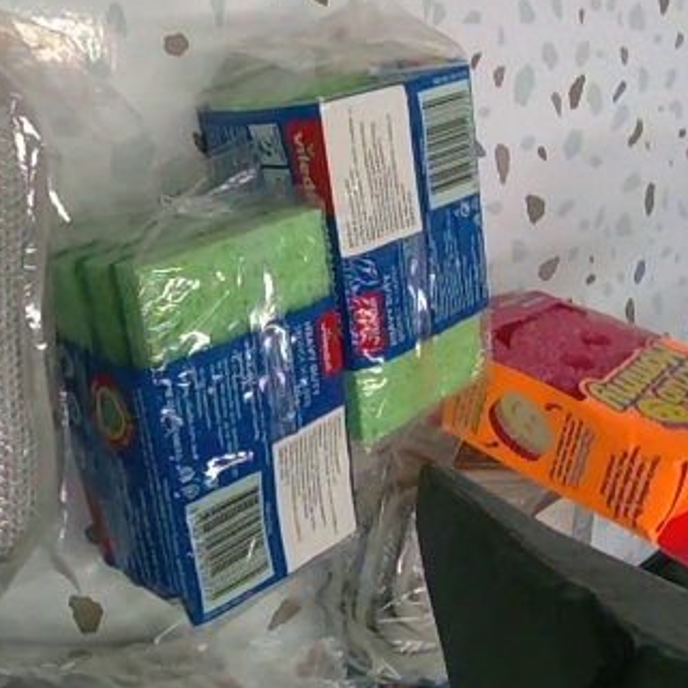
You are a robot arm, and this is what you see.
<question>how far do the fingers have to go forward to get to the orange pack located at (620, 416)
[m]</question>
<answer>~0.112 meters.</answer>
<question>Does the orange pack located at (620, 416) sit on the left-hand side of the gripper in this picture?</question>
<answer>Nope.</answer>
